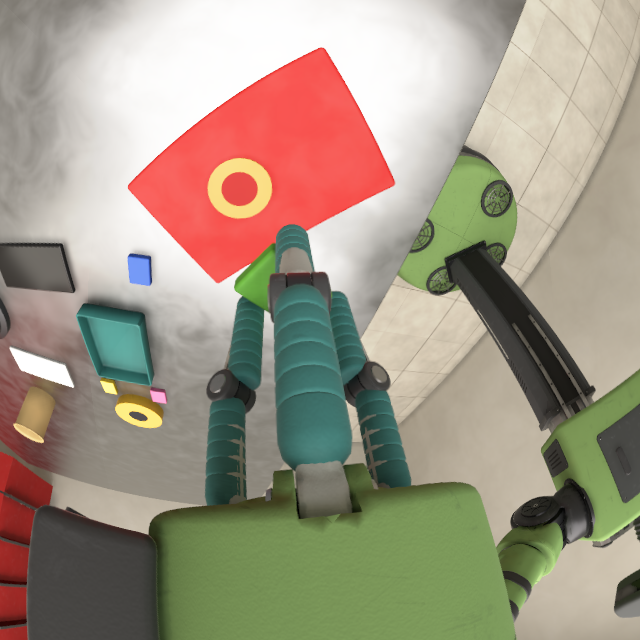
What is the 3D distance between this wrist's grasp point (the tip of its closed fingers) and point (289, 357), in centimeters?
7.5

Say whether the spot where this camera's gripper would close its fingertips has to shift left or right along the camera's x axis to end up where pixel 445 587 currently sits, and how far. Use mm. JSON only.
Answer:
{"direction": "right", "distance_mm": 29}

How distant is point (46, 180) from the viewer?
195 mm

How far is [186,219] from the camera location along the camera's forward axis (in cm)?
25.9

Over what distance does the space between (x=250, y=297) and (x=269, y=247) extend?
0.082 ft

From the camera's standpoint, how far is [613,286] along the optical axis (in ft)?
2.83

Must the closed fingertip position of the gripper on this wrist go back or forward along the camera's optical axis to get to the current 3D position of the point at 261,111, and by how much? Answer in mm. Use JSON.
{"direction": "forward", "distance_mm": 70}

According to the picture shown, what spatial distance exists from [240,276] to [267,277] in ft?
0.04

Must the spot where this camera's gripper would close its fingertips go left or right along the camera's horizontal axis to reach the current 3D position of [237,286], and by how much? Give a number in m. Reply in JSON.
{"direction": "left", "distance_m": 0.025}

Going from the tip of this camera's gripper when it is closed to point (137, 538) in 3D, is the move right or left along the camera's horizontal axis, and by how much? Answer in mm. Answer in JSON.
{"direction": "left", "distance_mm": 17}

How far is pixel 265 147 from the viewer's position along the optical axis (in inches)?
8.81

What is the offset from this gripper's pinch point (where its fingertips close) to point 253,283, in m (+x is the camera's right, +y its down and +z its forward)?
(-0.017, -0.006, -0.004)

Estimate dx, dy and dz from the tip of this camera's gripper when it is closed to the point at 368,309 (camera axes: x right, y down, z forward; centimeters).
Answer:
(7.5, -0.4, 25.2)

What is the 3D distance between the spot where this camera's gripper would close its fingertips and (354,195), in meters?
0.18

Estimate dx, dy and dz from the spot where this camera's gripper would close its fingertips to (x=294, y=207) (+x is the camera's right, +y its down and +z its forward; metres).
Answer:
(-0.013, -0.098, 0.138)

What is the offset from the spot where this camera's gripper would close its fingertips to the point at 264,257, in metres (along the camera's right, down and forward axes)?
(-0.011, -0.016, -0.011)

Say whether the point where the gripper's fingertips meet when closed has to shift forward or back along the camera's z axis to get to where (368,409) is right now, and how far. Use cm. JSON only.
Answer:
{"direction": "back", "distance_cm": 2.7}

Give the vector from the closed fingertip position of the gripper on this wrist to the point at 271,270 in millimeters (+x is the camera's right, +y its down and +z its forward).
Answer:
(-9, -11, -8)

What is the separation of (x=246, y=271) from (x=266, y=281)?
10mm

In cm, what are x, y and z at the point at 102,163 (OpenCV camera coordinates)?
(-21.2, -15.3, 20.6)
